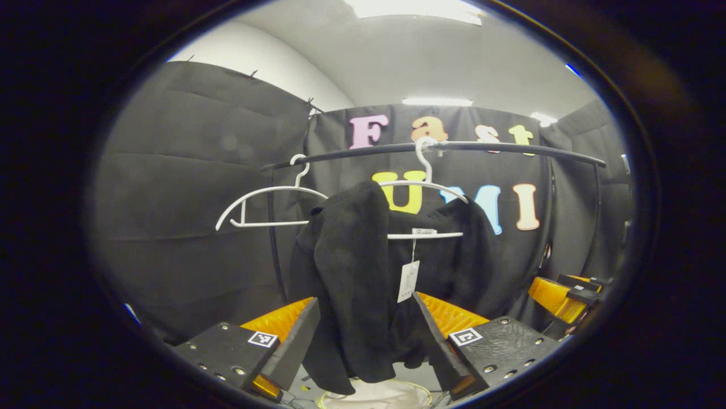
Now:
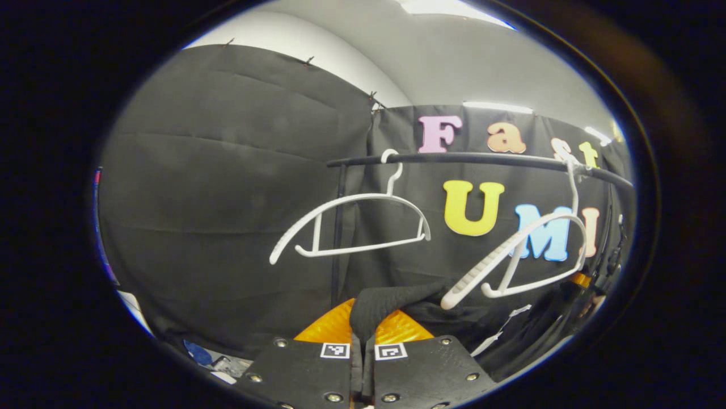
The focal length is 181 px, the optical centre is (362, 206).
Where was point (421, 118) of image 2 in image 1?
[351, 120]
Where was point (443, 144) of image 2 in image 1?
[370, 142]
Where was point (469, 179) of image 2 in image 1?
[394, 169]
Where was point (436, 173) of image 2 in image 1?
[365, 167]
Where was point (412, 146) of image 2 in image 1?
[343, 146]
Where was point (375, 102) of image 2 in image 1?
[313, 108]
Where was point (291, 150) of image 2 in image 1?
[236, 160]
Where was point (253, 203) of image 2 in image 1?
[208, 208]
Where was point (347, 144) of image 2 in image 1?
[285, 149]
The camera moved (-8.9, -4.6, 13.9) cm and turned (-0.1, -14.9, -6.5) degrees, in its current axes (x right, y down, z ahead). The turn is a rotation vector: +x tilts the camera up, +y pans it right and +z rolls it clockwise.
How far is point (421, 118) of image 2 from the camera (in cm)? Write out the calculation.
In image 1: (351, 120)
Lens distortion: too large to triangulate
Estimated depth ≈ 114.3 cm
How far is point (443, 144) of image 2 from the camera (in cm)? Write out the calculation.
In image 1: (370, 142)
Lens distortion: too large to triangulate
Estimated depth ≈ 103.8 cm
